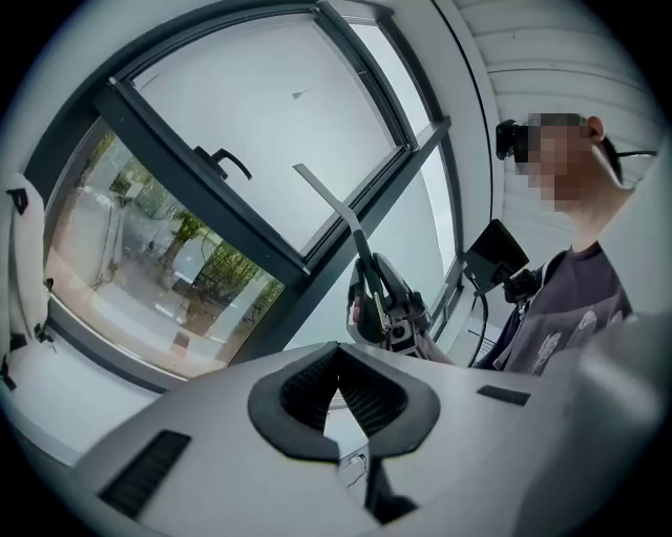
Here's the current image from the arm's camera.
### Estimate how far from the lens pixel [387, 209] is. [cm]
Roughly 59.4 cm.

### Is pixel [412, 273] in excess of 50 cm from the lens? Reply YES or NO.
YES

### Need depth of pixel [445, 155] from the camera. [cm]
About 104.1 cm.

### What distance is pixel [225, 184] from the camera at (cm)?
About 32.2 cm.

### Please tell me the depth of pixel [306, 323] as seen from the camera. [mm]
Somewhere near 609 mm.

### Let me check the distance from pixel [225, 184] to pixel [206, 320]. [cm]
~45.8 cm

